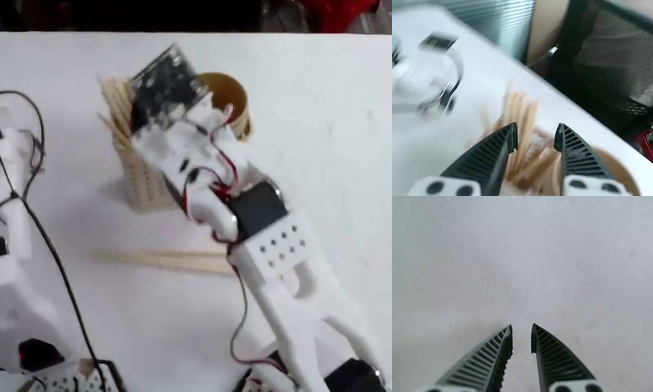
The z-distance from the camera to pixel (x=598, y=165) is 0.089 m.
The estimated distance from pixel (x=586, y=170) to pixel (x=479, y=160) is 0.052 m.
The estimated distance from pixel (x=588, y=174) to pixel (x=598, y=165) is 0.009 m.
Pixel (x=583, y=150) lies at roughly 0.101 m from the camera.
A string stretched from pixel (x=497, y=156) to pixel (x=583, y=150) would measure 0.047 m.
